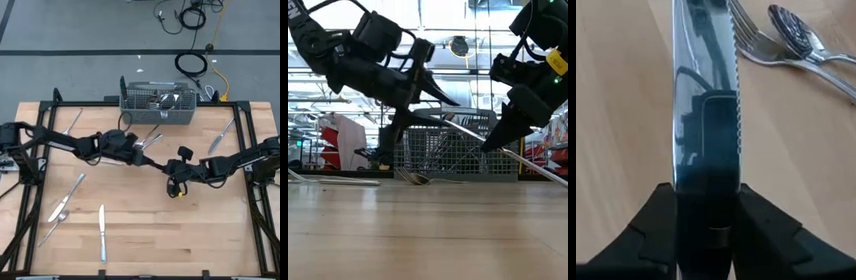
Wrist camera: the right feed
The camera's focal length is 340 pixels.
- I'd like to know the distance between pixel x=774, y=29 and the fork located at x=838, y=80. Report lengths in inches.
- 2.2 inches
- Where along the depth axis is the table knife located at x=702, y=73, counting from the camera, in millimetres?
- 87 millimetres
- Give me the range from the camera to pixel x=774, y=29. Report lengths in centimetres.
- 24.3 centimetres
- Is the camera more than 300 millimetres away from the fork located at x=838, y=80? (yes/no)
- no
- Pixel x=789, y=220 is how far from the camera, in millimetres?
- 81 millimetres
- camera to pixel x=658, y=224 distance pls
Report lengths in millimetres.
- 73 millimetres
